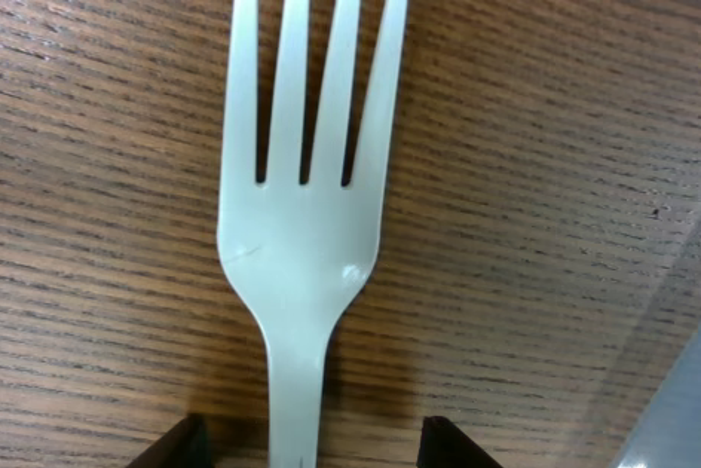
The white fork is located 4 cm from the end effector's fingertips.
